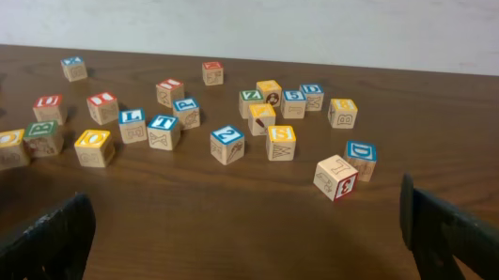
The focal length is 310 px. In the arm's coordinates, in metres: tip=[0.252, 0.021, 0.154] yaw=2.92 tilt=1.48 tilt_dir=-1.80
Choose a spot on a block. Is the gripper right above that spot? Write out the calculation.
Block: pixel (335, 180)
Spot straight below the gripper: below the picture
Gap right in the picture ~ 0.087 m
Gap up in the picture ~ 0.157 m
Picture right, in the arm's axes = (cos(yaw), sin(yaw)) = (cos(2.92), sin(2.92)) = (-0.976, 0.220)
Picture up, in the arm's axes = (-sin(yaw), cos(yaw)) = (-0.220, -0.976)
Move = gap right * picture right + gap up * picture up = 0.087 * (-0.976, 0.220) + 0.157 * (-0.220, -0.976) = (-0.119, -0.134) m
Target = tip + move = (0.252, 0.021) + (-0.119, -0.134) = (0.133, -0.113) m
Length of the move = sqrt((-0.119)**2 + (-0.134)**2) = 0.179 m
Lined up (within 0.02 m)? 0.179 >= 0.02, so no
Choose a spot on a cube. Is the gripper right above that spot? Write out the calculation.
Cube: pixel (94, 145)
Spot straight below the gripper: below the picture
Gap right in the picture ~ -0.162 m
Gap up in the picture ~ 0.198 m
Picture right, in the arm's axes = (cos(yaw), sin(yaw)) = (cos(2.92), sin(2.92)) = (-0.976, 0.220)
Picture up, in the arm's axes = (-sin(yaw), cos(yaw)) = (-0.220, -0.976)
Move = gap right * picture right + gap up * picture up = -0.162 * (-0.976, 0.220) + 0.198 * (-0.220, -0.976) = (0.115, -0.229) m
Target = tip + move = (0.252, 0.021) + (0.115, -0.229) = (0.367, -0.208) m
Length of the move = sqrt(0.115**2 + (-0.229)**2) = 0.256 m
Lined up (within 0.02 m)? 0.256 >= 0.02, so no
